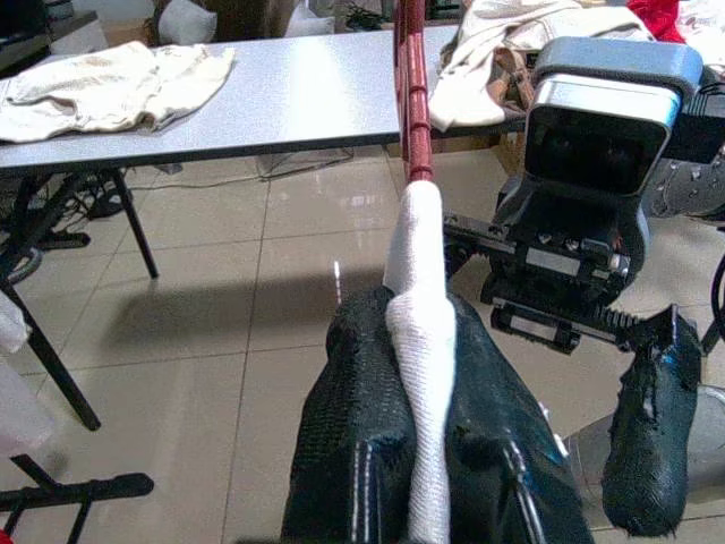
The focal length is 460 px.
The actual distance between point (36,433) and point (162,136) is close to 22 inches.
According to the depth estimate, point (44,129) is 28 inches from the camera.
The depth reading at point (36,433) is 32 inches.
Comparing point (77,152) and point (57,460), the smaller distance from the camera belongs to point (77,152).
